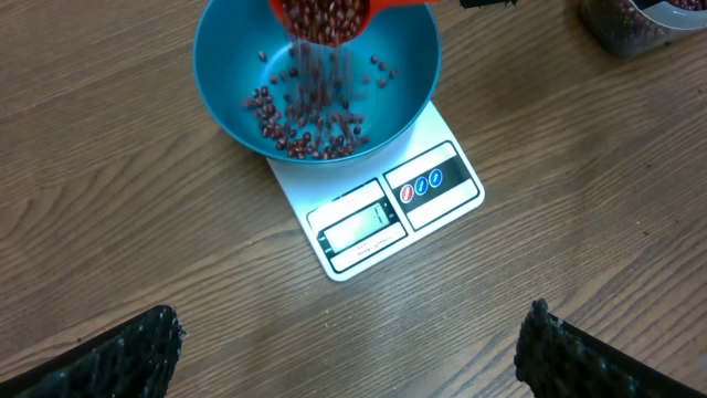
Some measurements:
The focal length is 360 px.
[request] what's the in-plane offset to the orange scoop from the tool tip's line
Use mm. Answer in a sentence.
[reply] To point right at the orange scoop, I need to shift 5 mm to the left and 68 mm up.
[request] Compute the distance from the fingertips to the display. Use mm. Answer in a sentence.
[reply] The Euclidean distance from the gripper fingertips to the display is 205 mm.
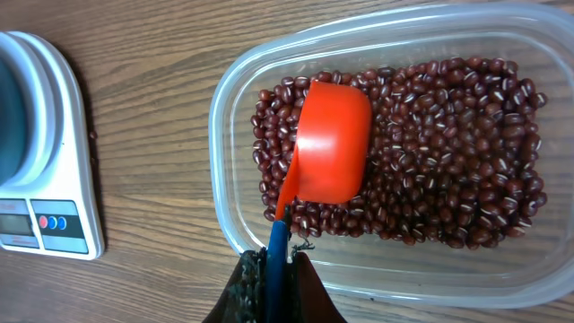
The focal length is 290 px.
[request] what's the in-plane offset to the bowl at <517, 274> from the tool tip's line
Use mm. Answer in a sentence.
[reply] To point right at the bowl at <517, 274>, I need to shift 136 mm to the right and 60 mm down.
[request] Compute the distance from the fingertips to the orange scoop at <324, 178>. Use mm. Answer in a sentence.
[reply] The Euclidean distance from the gripper fingertips to the orange scoop is 55 mm.
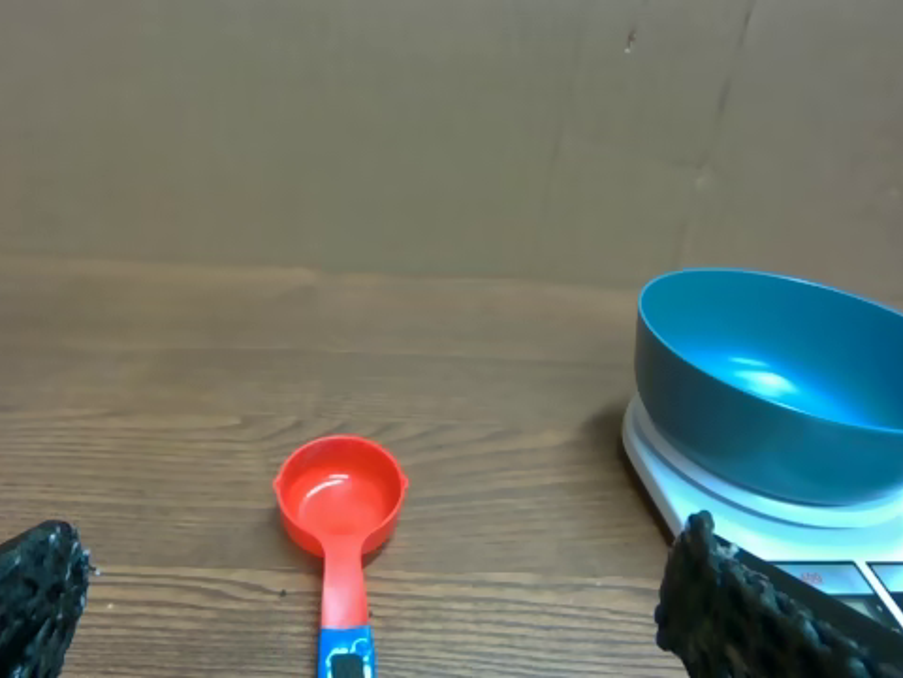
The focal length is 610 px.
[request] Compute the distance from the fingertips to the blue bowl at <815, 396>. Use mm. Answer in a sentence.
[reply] The Euclidean distance from the gripper fingertips to the blue bowl is 392 mm.
